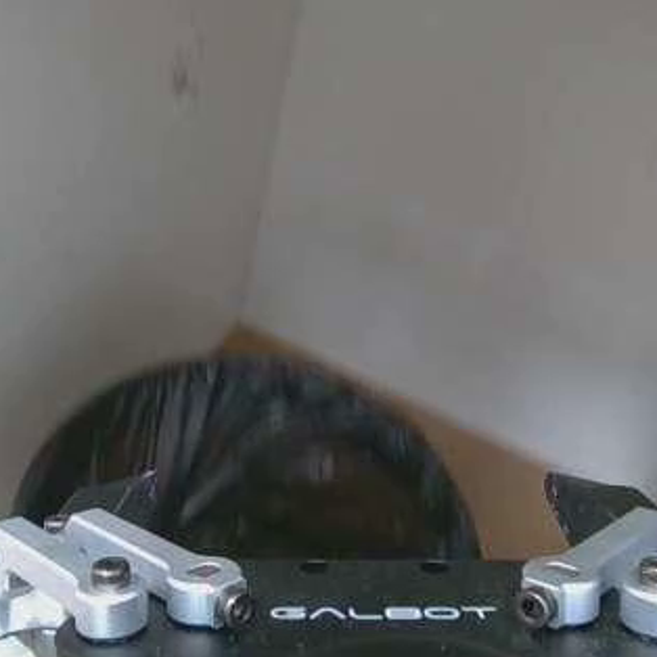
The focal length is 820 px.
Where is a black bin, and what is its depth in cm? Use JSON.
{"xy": [252, 452], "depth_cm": 53.1}
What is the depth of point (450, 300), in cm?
80.6
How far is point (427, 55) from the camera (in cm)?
67.2
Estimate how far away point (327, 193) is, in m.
0.799
